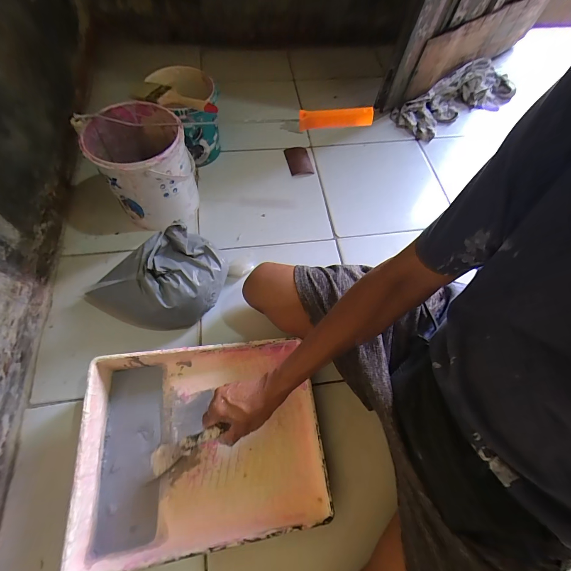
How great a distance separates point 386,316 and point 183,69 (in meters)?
0.725

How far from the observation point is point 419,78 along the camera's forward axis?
877mm

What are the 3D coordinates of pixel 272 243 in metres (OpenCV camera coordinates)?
(-0.031, -0.098, 0.687)

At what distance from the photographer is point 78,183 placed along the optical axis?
2.363ft

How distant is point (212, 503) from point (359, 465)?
25.2 centimetres

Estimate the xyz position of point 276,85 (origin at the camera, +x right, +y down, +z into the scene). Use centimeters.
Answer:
(-3.2, -68.4, 99.6)

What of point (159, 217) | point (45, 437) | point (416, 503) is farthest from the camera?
point (159, 217)

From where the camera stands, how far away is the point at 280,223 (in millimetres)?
718

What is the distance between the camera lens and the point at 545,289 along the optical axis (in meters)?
0.237

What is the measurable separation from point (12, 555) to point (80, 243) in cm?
54.1

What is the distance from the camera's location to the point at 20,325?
52.7 cm

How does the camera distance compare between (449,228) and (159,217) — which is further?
(159,217)

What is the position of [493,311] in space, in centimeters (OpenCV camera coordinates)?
(20.4, 2.6, 28.6)

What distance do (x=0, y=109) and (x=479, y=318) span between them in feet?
2.762

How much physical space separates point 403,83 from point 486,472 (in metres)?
0.969

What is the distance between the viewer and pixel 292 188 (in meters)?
0.761

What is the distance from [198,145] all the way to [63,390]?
60.3 centimetres

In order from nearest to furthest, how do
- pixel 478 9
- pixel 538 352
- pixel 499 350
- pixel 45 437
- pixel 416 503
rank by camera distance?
pixel 538 352 → pixel 499 350 → pixel 416 503 → pixel 45 437 → pixel 478 9

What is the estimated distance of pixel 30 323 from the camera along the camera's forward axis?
545mm

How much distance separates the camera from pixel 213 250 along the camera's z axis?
588 mm

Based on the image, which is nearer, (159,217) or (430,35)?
(159,217)

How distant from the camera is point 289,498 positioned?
0.451 m

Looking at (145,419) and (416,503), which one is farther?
(145,419)
